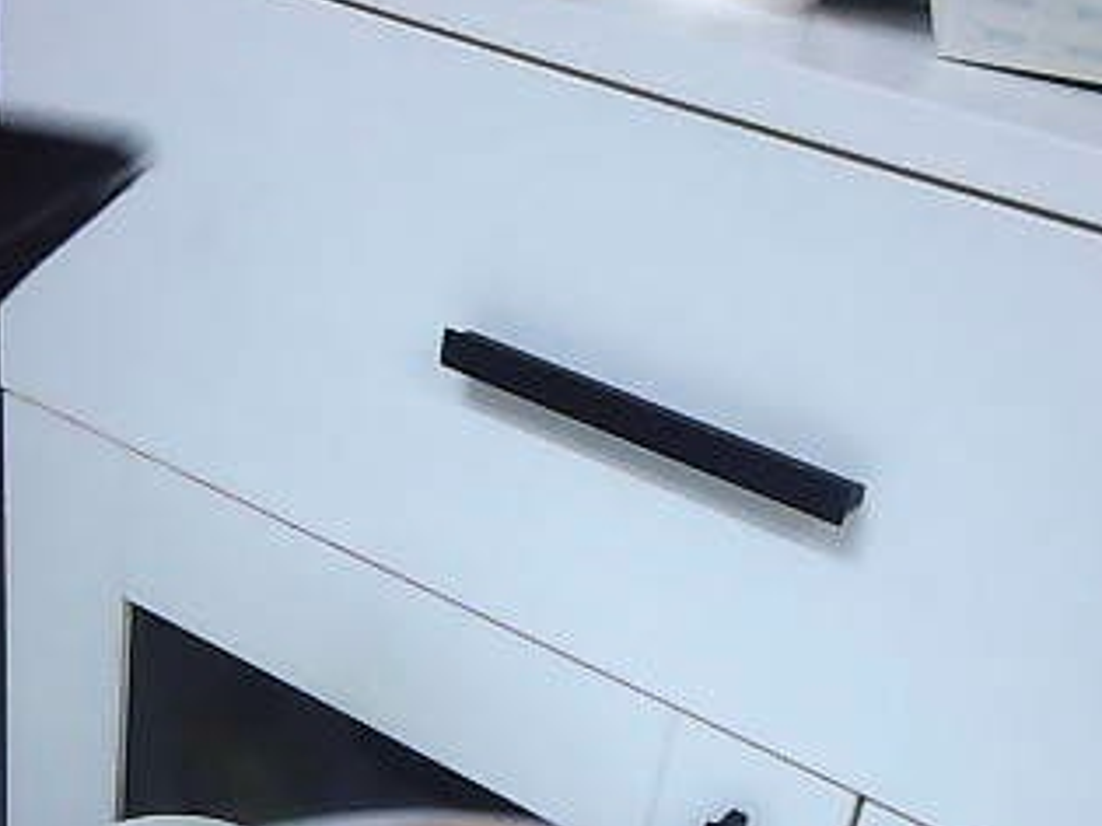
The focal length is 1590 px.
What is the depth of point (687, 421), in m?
0.48
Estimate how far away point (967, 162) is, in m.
0.41
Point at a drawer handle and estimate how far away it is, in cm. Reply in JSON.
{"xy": [554, 386], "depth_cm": 49.3}
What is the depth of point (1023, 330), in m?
0.42
